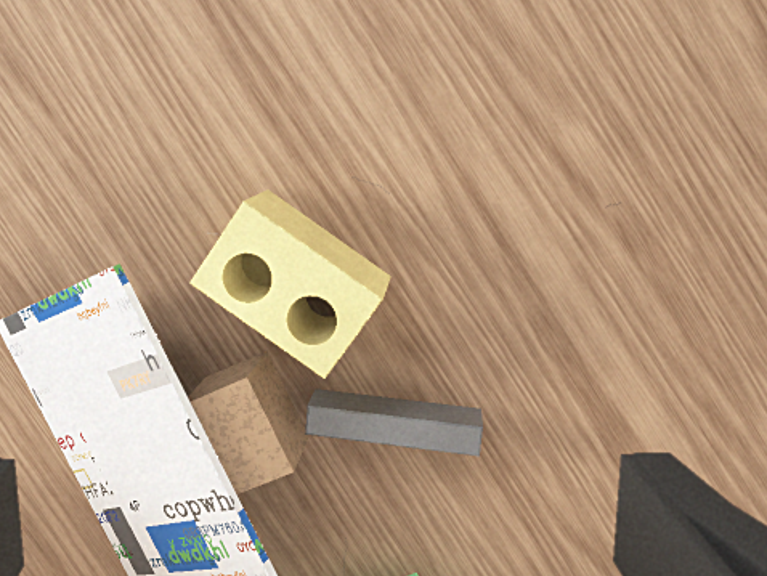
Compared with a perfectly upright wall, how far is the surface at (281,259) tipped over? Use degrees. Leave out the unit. 90
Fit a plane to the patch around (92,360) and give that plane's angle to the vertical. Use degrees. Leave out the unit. 62
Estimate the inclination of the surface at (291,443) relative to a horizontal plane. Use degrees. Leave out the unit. 90
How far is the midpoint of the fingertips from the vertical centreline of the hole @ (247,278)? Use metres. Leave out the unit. 0.052
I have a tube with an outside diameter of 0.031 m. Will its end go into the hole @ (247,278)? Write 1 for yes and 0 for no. 0
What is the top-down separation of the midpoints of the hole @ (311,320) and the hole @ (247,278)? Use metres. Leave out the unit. 0.028
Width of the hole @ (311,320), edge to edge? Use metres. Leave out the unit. 0.019
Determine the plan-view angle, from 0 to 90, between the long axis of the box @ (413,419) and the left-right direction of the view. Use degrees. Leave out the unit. 5
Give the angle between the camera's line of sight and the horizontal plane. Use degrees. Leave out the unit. 78
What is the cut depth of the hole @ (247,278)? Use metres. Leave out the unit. 0.031
